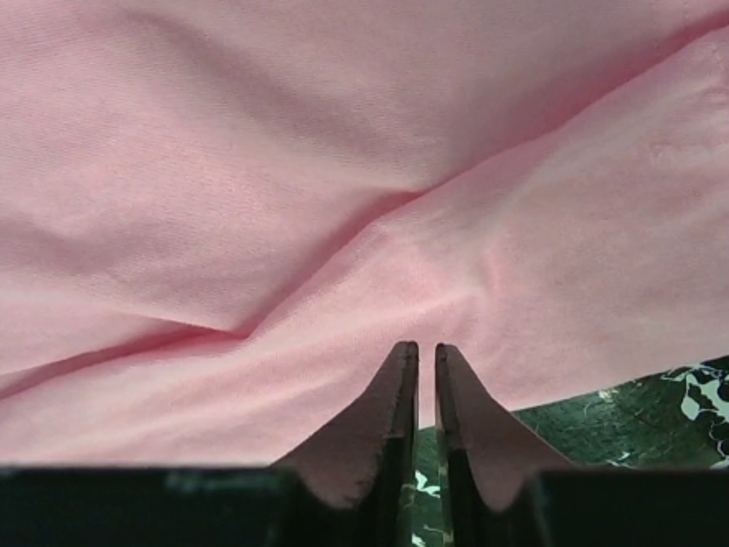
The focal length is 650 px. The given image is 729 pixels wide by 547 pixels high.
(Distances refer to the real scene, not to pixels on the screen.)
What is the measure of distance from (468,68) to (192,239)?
0.09 meters

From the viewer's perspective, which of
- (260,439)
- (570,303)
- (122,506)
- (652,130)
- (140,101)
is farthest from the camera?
(260,439)

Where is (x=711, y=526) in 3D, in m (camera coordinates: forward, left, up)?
(0.031, -0.018, -0.013)

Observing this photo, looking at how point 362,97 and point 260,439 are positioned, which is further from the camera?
point 260,439

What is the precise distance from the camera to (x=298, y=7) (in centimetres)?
13.9

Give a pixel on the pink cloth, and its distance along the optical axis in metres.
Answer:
(311,87), 0.152 metres

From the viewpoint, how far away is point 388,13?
0.14 m

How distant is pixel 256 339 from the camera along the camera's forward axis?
0.21m

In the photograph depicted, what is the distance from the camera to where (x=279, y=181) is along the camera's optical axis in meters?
0.17

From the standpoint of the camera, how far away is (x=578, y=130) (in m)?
0.14

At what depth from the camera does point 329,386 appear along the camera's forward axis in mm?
234

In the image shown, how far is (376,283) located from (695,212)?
88 millimetres

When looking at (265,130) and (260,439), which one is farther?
(260,439)

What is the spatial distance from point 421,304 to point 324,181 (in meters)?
0.05

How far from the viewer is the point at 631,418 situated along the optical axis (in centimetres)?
23.8

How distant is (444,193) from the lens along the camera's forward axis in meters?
0.16

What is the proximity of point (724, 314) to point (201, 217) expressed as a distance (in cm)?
14.8

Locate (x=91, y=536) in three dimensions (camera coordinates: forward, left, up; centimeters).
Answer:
(3.4, 1.4, -1.3)
